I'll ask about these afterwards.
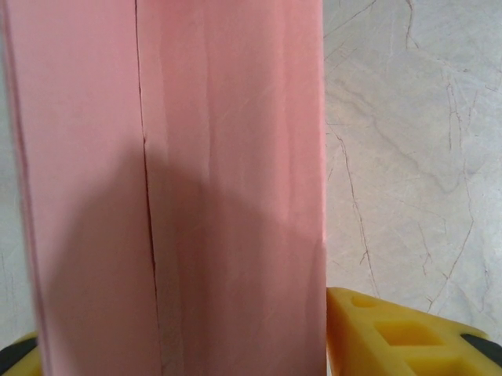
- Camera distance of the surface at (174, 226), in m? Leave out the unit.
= 0.064
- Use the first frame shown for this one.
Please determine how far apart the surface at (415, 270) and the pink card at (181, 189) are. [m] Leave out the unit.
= 0.141
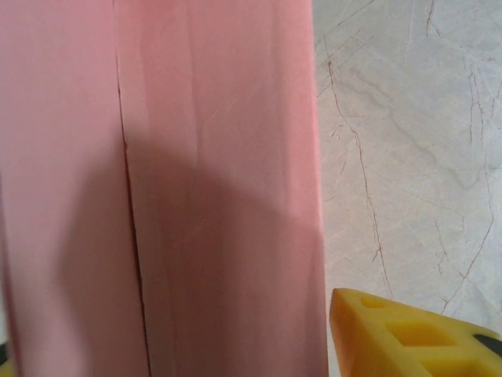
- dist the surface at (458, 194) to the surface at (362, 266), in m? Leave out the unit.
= 0.057
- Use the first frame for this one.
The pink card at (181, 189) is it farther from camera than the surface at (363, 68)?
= no
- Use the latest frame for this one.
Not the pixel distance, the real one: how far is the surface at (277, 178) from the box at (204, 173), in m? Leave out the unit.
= 0.015
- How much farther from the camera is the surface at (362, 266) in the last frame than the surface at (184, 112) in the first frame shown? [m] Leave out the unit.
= 0.096
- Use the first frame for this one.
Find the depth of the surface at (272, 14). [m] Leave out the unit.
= 0.061
